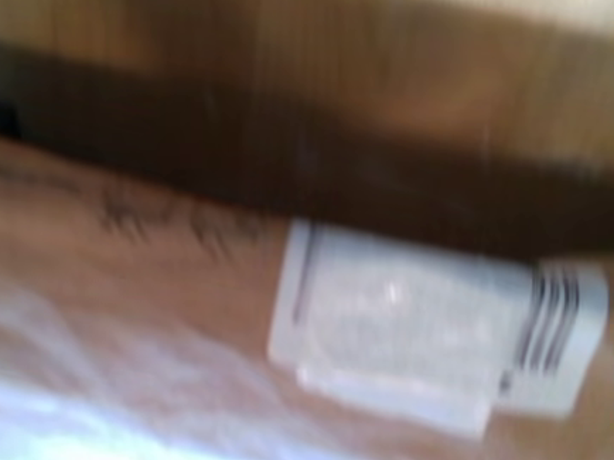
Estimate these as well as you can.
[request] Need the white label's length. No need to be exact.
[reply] 8 cm
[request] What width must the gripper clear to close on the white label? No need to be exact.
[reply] 4 cm
